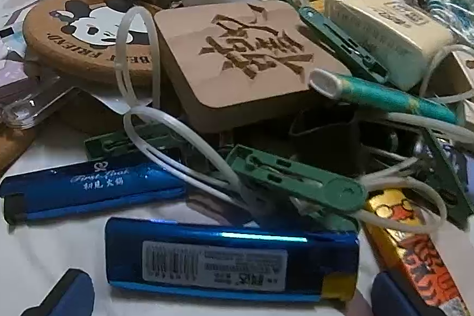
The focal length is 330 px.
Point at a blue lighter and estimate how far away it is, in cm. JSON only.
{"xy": [231, 267], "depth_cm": 9.7}
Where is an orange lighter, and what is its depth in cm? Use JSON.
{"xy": [417, 256], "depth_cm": 10.2}
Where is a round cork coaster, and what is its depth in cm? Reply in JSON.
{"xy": [89, 35], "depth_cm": 13.1}
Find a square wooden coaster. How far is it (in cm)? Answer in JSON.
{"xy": [250, 62], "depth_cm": 12.9}
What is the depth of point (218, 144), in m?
0.121
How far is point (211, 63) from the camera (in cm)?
12.1
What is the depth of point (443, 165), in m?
0.114
